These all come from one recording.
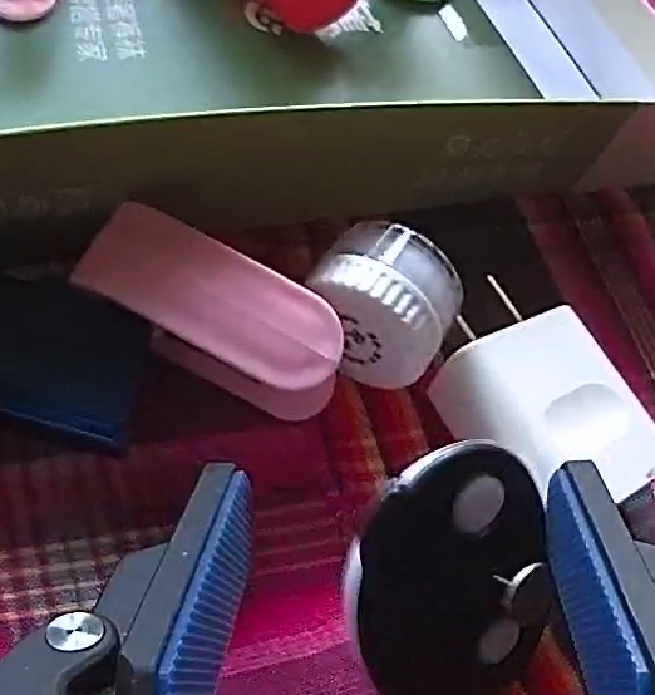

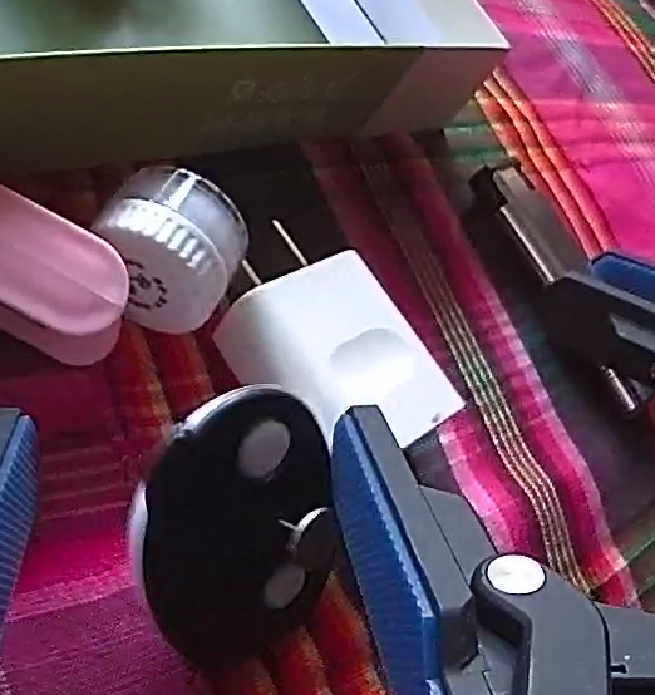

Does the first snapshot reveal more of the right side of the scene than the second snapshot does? No.
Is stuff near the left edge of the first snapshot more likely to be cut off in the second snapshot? Yes.
